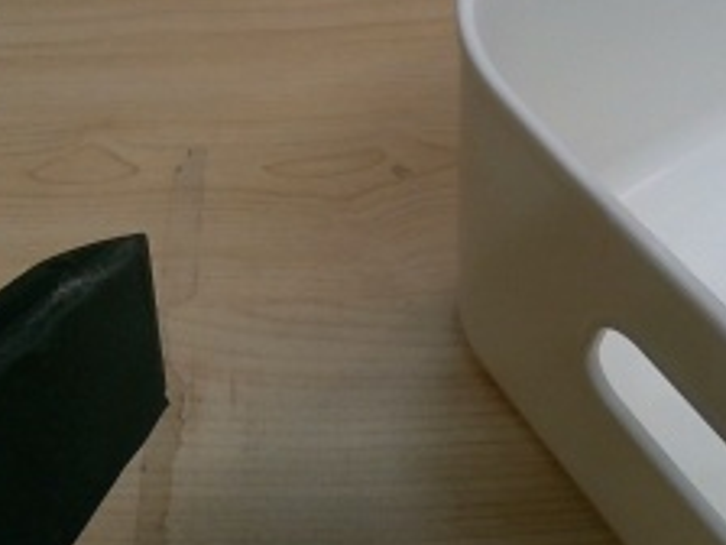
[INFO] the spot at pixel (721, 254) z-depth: 0.193 metres
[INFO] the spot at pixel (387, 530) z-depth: 0.159 metres
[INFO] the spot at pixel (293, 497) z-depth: 0.164 metres
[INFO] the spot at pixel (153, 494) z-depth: 0.166 metres
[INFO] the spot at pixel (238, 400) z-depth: 0.178 metres
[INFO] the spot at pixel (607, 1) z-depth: 0.160 metres
